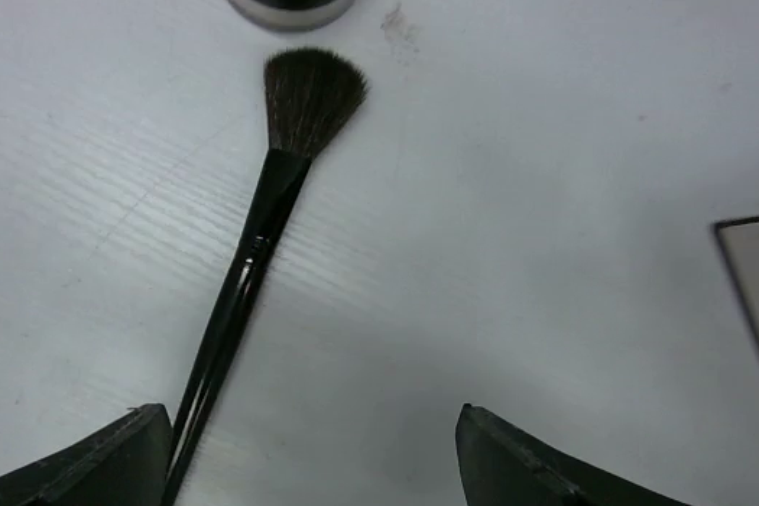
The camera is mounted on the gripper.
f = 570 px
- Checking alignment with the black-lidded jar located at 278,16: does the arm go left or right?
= left
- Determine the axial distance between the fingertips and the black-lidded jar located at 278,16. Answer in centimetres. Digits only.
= 13.8
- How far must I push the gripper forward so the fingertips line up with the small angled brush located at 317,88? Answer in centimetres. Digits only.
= 12.3
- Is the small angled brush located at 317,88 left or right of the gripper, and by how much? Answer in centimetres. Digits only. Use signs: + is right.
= 0.2
